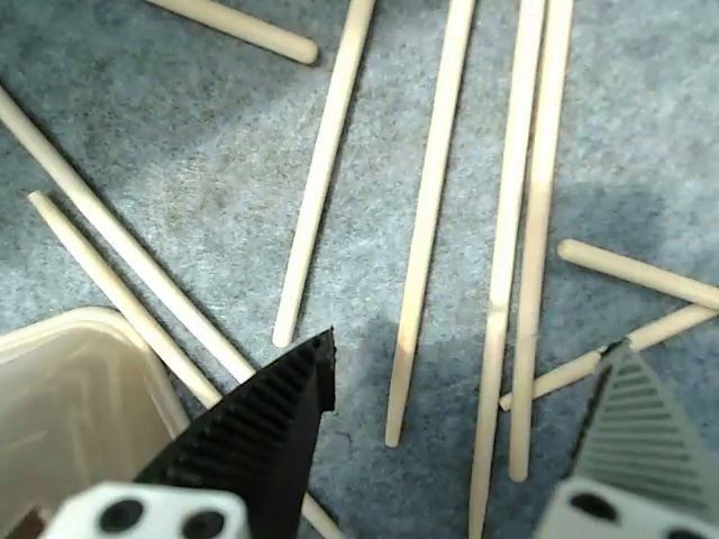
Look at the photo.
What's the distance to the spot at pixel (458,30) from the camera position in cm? 12.5
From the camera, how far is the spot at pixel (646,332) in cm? 14.5
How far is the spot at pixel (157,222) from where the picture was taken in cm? 14.7
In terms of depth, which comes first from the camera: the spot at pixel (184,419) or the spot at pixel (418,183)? spot at pixel (418,183)
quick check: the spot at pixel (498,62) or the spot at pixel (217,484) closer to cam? spot at pixel (217,484)
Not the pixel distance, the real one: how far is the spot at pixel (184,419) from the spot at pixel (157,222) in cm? 6.6
